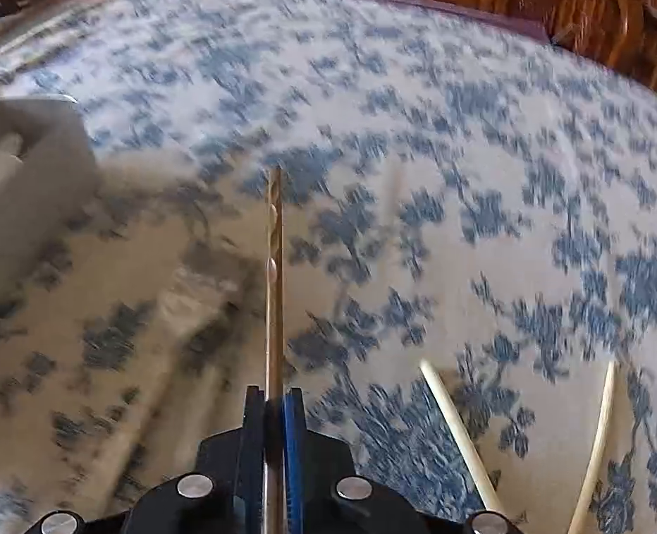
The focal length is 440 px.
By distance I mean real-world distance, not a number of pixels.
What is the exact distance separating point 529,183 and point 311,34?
0.292m

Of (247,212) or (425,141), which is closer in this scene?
(247,212)

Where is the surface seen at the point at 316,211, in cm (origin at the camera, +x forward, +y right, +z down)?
(23.0, -0.6, -3.0)

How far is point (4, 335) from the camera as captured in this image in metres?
0.164

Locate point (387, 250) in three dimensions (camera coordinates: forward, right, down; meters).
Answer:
(0.214, 0.029, -0.008)

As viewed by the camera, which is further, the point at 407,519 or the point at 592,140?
the point at 592,140

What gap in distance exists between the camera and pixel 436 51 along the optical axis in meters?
0.419

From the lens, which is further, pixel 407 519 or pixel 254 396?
pixel 254 396

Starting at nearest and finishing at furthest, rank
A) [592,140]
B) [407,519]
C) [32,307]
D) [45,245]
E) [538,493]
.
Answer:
[407,519]
[538,493]
[32,307]
[45,245]
[592,140]

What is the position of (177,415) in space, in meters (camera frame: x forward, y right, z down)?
(0.150, -0.056, 0.056)

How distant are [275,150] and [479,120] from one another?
0.167m

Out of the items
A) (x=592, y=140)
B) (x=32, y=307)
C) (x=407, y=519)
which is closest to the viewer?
(x=407, y=519)

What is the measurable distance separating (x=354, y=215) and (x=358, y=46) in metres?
0.267

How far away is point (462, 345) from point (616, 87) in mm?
515

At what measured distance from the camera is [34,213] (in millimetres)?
186

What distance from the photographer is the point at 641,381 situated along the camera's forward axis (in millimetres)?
172

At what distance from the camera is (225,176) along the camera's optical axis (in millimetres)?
247

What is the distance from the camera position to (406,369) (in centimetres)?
17.1

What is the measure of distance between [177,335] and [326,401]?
2.69 inches

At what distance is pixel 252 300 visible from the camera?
189 millimetres

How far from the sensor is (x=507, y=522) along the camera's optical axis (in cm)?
6.6

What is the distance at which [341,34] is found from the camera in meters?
0.433

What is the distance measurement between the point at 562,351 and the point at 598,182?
0.567ft
